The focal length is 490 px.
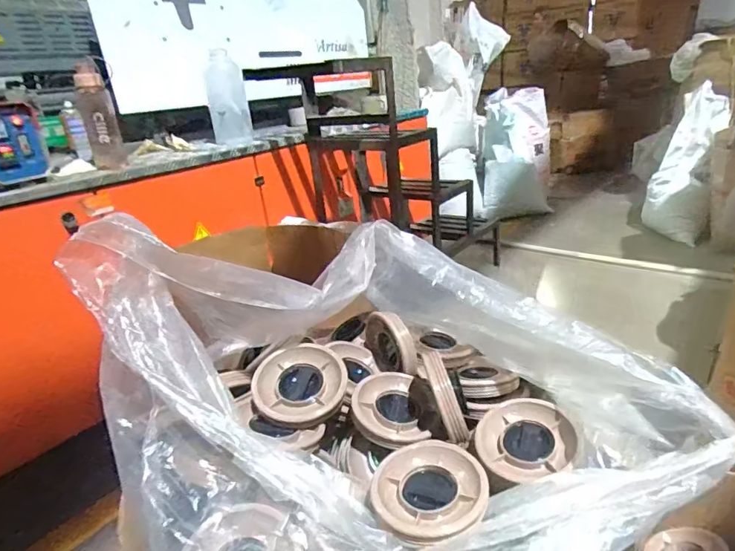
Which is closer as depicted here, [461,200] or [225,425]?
[225,425]

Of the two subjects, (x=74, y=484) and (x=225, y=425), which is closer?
(x=225, y=425)

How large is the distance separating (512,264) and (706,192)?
103.5 centimetres

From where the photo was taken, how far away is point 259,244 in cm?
168.2

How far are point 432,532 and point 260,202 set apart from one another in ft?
4.733

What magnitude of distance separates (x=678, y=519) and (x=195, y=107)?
1.837 metres

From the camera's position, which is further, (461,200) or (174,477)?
(461,200)

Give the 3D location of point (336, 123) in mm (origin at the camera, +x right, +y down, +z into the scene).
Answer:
(-117, -594, 1924)

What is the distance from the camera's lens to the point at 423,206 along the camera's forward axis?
2.559 meters

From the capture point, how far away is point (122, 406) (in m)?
0.603

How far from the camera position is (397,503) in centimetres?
52.2

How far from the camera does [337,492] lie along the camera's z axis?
0.552m

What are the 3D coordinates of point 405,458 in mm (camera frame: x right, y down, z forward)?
(45, 211, 561)

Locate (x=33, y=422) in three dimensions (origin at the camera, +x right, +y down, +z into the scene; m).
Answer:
(-0.943, 0.419, 1.466)

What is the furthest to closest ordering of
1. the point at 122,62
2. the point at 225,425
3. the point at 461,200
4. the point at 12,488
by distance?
the point at 461,200 → the point at 122,62 → the point at 12,488 → the point at 225,425

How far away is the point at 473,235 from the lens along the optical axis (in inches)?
94.09

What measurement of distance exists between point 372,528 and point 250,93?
176.0 centimetres

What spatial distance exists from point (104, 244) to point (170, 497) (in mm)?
290

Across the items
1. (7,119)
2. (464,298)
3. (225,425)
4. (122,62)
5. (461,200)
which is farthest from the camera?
(461,200)

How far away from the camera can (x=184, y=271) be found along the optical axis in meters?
0.598

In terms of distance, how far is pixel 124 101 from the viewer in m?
1.627

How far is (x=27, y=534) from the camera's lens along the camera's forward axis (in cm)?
145.1

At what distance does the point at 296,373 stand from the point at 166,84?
1.400 m
